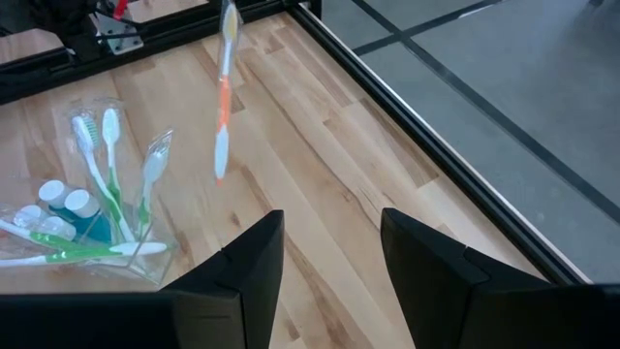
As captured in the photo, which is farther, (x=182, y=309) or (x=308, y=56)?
(x=308, y=56)

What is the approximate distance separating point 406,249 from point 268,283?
40 mm

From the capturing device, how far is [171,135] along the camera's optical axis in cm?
46.3

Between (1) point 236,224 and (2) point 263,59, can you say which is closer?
(1) point 236,224

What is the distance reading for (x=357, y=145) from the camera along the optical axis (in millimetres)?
458

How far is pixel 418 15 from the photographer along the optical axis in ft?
6.818

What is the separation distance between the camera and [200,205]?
1.329 ft

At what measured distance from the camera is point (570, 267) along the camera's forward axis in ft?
1.165

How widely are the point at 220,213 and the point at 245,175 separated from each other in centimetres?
6.1

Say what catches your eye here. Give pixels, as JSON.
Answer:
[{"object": "orange-and-white handle", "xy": [222, 107]}]

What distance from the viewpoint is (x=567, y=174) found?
4.730ft

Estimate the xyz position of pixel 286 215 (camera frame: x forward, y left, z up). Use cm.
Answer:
(39.9, 2.7, -5.4)

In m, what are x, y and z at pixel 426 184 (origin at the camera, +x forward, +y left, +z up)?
(0.424, -0.160, -0.017)

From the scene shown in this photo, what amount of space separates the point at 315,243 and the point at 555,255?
279 mm

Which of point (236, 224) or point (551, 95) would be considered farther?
point (551, 95)

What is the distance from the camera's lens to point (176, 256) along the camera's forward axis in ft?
1.214

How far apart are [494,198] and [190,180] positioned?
0.396 meters

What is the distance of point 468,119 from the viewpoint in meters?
1.603
